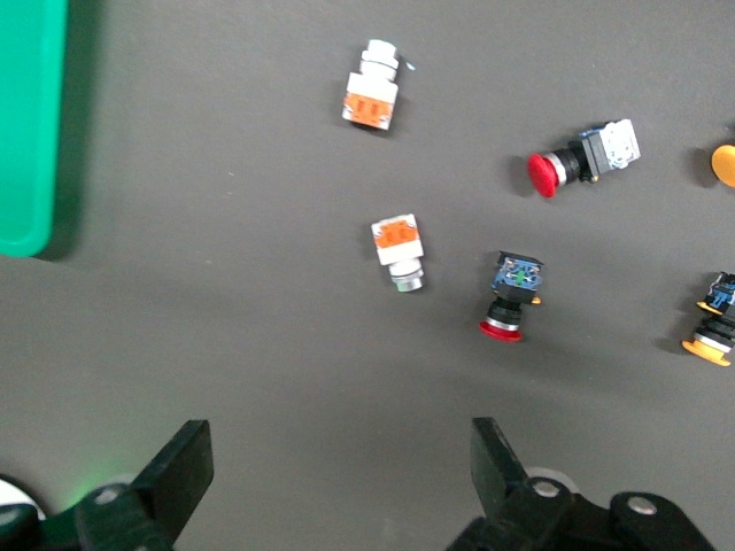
pixel of the can:
Not in frame
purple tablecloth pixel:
Can't see any purple tablecloth
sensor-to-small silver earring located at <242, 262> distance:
Not found
